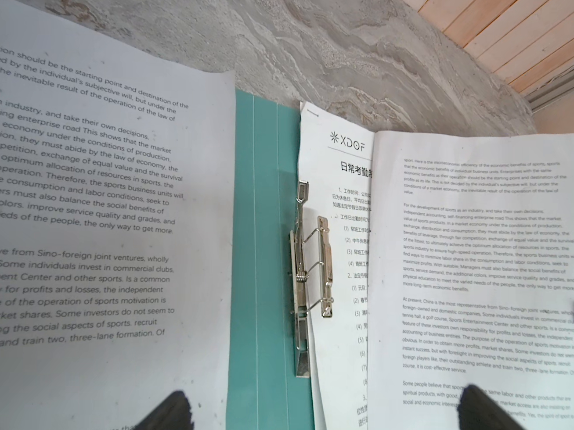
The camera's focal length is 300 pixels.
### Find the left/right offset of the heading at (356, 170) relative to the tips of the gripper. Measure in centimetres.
right 3.4 centimetres

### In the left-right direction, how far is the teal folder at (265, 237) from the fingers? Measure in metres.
left 0.041 metres

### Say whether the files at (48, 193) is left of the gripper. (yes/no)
yes

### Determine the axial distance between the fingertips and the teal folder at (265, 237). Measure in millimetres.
around 132 millimetres

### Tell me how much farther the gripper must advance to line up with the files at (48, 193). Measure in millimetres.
around 85 millimetres

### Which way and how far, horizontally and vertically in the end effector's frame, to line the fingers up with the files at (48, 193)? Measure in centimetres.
left 14.0 centimetres, up 3.8 centimetres

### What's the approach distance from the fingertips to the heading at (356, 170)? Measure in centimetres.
around 21.9 centimetres

